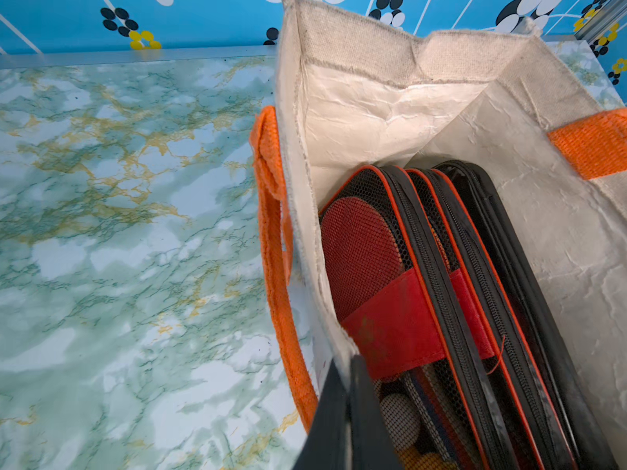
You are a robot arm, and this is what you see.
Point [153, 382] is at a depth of 287 millimeters.
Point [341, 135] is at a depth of 180 millimeters.
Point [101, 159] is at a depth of 333 millimeters.
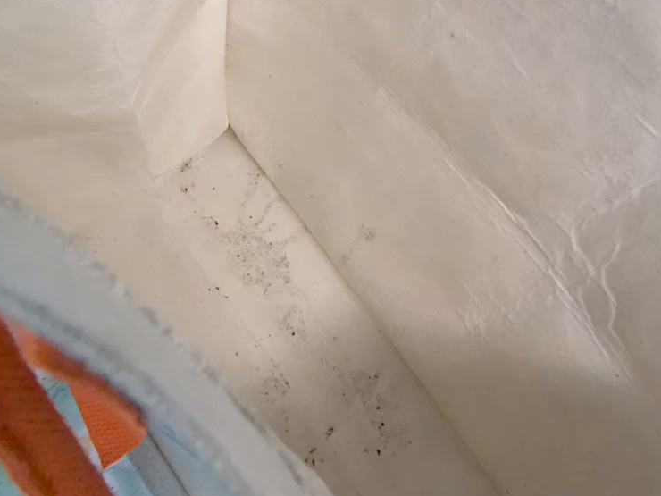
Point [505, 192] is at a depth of 203 millimeters.
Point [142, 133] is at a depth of 249 millimeters.
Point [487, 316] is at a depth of 240 millimeters.
